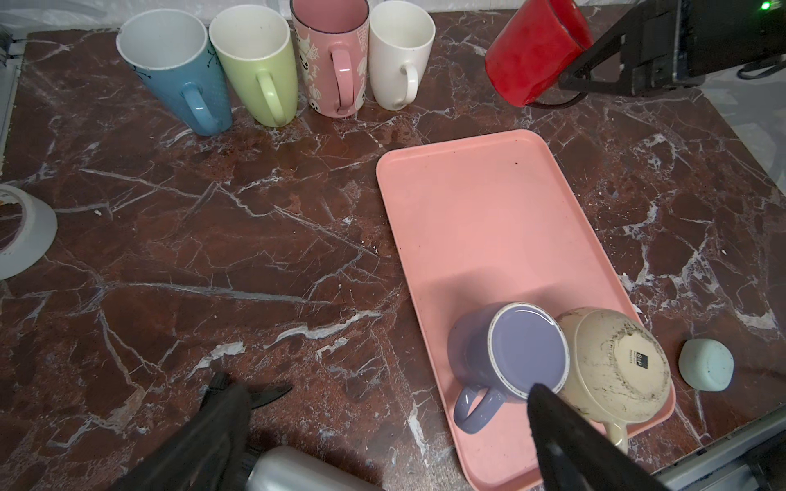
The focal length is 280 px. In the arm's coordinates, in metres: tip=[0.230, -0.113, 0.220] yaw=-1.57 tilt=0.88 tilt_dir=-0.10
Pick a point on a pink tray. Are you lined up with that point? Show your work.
Pink tray: pixel (495, 236)
Where the gripper would land if lowered vertically: (363, 382)
Offset right in the image ~ 0.169 m
Offset up in the image ~ 0.163 m
Image right, in the arm's axes = (cos(yaw), sin(yaw)) = (cos(-1.57), sin(-1.57)) = (0.001, -1.000)
Image up, in the arm's axes = (-sin(yaw), cos(yaw)) = (1.000, 0.001)
Move = offset right * image right + offset up * image up = 0.169 * (0.001, -1.000) + 0.163 * (1.000, 0.001) = (0.163, -0.169) m
New position = tip + move = (0.230, -0.113) + (0.163, -0.169) = (0.393, -0.282) m
Length of the move = sqrt(0.163**2 + (-0.169)**2) = 0.235 m
Lined up (within 0.02 m)? 0.235 >= 0.02, so no
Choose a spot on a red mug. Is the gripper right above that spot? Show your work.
Red mug: pixel (541, 39)
Where the gripper would land if lowered vertically: (363, 382)
Offset right in the image ~ 0.164 m
Offset up in the image ~ 0.299 m
Image right, in the arm's axes = (cos(yaw), sin(yaw)) = (cos(-1.57), sin(-1.57)) = (0.001, -1.000)
Image up, in the arm's axes = (-sin(yaw), cos(yaw)) = (1.000, 0.001)
Move = offset right * image right + offset up * image up = 0.164 * (0.001, -1.000) + 0.299 * (1.000, 0.001) = (0.299, -0.164) m
New position = tip + move = (0.230, -0.113) + (0.299, -0.164) = (0.529, -0.277) m
Length of the move = sqrt(0.299**2 + (-0.164)**2) = 0.341 m
Lined up (within 0.02 m)? 0.341 >= 0.02, so no
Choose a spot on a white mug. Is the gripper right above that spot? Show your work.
White mug: pixel (402, 24)
Where the gripper would land if lowered vertically: (363, 382)
Offset right in the image ~ 0.033 m
Offset up in the image ~ 0.401 m
Image right, in the arm's axes = (cos(yaw), sin(yaw)) = (cos(-1.57), sin(-1.57)) = (0.001, -1.000)
Image up, in the arm's axes = (-sin(yaw), cos(yaw)) = (1.000, 0.001)
Move = offset right * image right + offset up * image up = 0.033 * (0.001, -1.000) + 0.401 * (1.000, 0.001) = (0.401, -0.033) m
New position = tip + move = (0.230, -0.113) + (0.401, -0.033) = (0.631, -0.146) m
Length of the move = sqrt(0.401**2 + (-0.033)**2) = 0.402 m
Lined up (within 0.02 m)? 0.402 >= 0.02, so no
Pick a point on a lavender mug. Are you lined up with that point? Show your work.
Lavender mug: pixel (506, 341)
Where the gripper would land if lowered vertically: (363, 382)
Offset right in the image ~ 0.116 m
Offset up in the image ~ 0.031 m
Image right, in the arm's axes = (cos(yaw), sin(yaw)) = (cos(-1.57), sin(-1.57)) = (0.001, -1.000)
Image up, in the arm's axes = (-sin(yaw), cos(yaw)) = (1.000, 0.001)
Move = offset right * image right + offset up * image up = 0.116 * (0.001, -1.000) + 0.031 * (1.000, 0.001) = (0.031, -0.116) m
New position = tip + move = (0.230, -0.113) + (0.031, -0.116) = (0.261, -0.229) m
Length of the move = sqrt(0.031**2 + (-0.116)**2) = 0.120 m
Lined up (within 0.02 m)? 0.120 >= 0.02, so no
